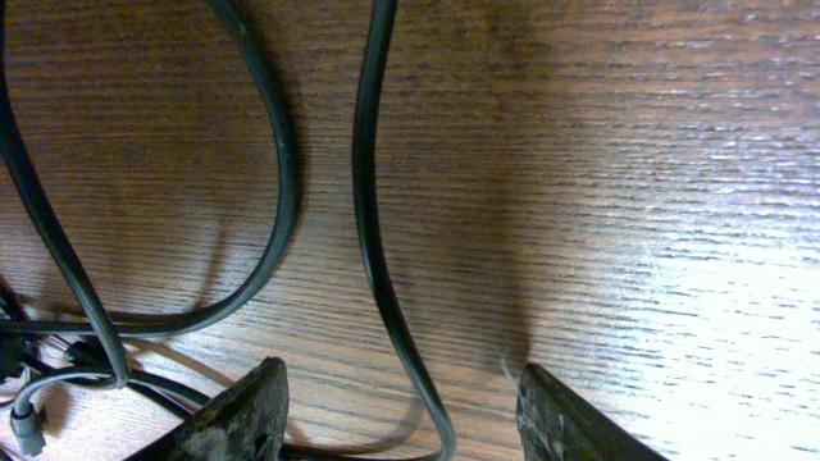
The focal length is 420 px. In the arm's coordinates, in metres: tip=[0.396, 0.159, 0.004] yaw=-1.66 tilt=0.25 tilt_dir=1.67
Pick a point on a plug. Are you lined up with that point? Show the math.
Plug: at (27, 427)
Spot straight below the gripper: (417, 345)
Offset right in the image ≈ -0.167 m
Offset up in the image ≈ -0.082 m
Image right, in the arm's axes = (cos(yaw), sin(yaw)) = (cos(-1.66), sin(-1.66)) = (-0.089, -0.996)
Image up, in the arm's axes = (-sin(yaw), cos(yaw)) = (0.996, -0.089)
Move = offset right · image right + offset up · image up = -0.167 · (-0.089, -0.996) + (-0.082) · (0.996, -0.089) = (-0.067, 0.174) m
Target = tip + move = (0.396, 0.159) + (-0.067, 0.174) = (0.329, 0.333) m
Distance to move = √((-0.067)² + 0.174²) = 0.186 m
Lined up (within 0.02 m)? 0.186 ≥ 0.02, so no
